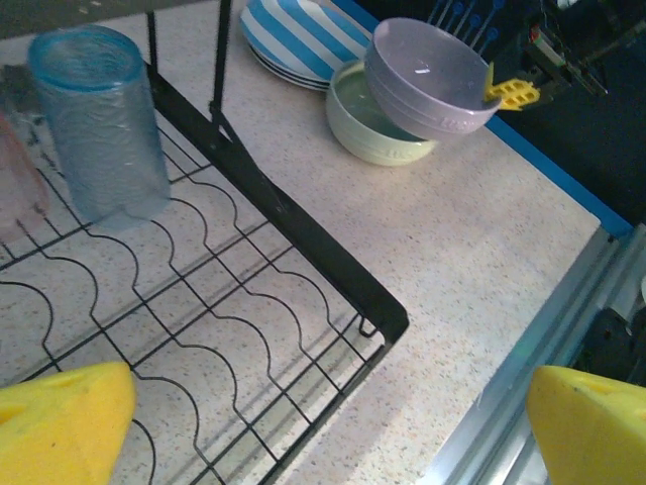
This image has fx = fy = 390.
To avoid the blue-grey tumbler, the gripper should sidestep right.
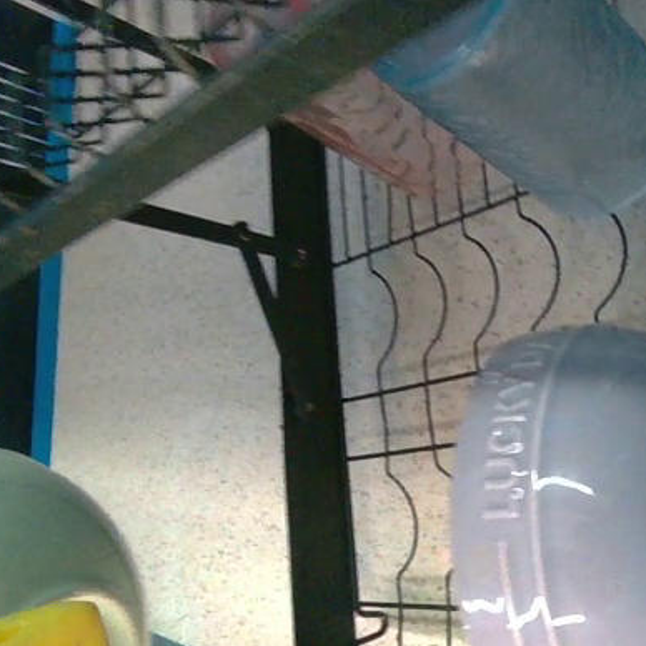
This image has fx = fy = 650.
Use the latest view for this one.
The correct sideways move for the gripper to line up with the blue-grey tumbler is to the right.
